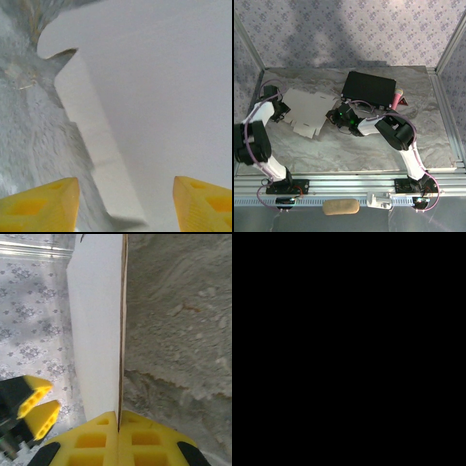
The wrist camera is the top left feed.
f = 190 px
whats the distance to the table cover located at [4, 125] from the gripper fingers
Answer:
Close to 96 millimetres.
